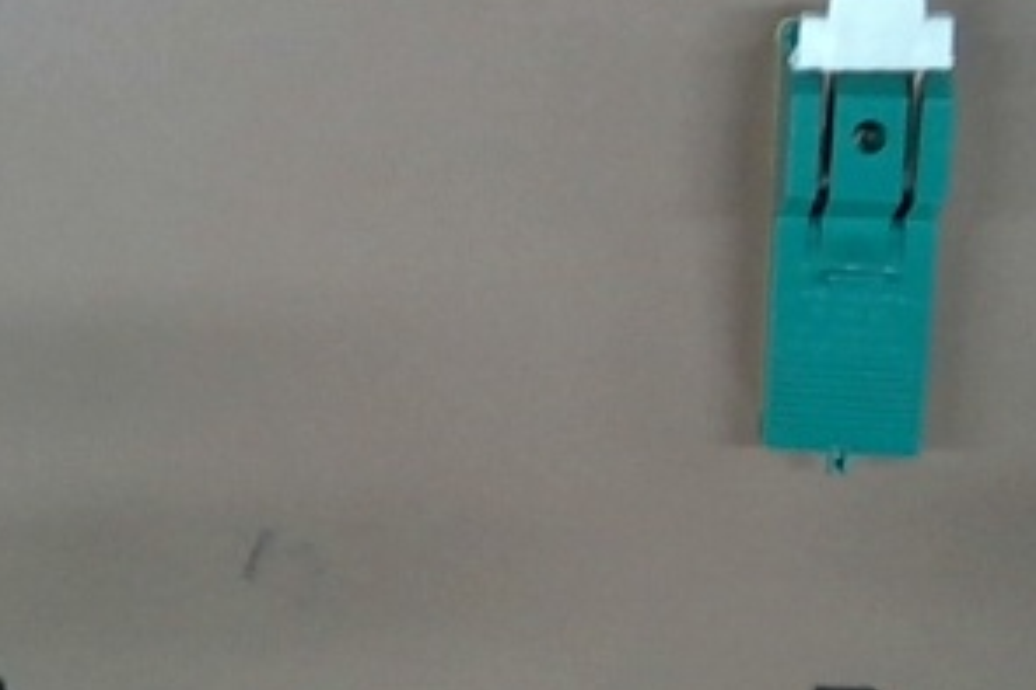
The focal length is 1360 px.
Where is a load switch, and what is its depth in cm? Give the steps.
Location: (862, 236)
Edge pixels: (776, 210), (943, 219)
Apparent size = √((943 - 776)² + (219 - 210)²) = 167 px
Actual size ≈ 4.5 cm
Depth = focal length × actual size / apparent size = 1360 × 4.5 / 167 = 36.6 cm
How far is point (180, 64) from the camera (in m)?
0.419
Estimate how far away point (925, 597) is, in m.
0.409
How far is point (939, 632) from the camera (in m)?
0.410
